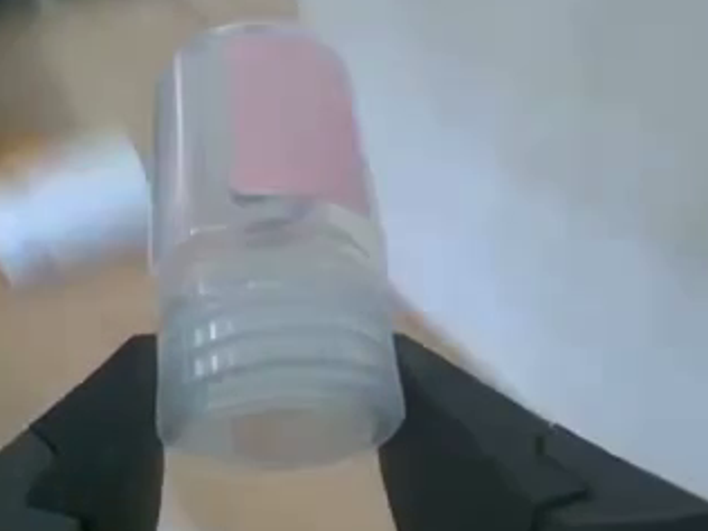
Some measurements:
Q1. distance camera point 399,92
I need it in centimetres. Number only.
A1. 24.0

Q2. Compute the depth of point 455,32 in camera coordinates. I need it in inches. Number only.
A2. 7.9

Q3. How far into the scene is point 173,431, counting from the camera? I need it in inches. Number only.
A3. 3.5

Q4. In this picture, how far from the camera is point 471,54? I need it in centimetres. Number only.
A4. 20.1

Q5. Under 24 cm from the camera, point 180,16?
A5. No.

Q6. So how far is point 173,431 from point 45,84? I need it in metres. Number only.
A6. 0.423

